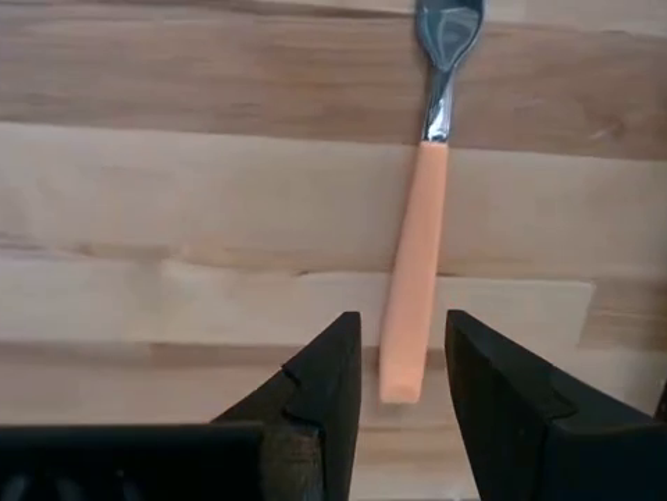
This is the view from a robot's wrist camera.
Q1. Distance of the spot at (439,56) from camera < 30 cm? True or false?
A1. True

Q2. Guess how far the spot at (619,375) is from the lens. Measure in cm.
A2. 21.3 cm

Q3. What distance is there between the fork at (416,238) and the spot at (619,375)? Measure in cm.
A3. 12.9 cm

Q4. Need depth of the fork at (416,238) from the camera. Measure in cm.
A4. 18.5 cm

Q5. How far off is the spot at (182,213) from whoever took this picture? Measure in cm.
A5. 18.0 cm

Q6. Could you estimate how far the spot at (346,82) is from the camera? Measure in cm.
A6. 16.4 cm

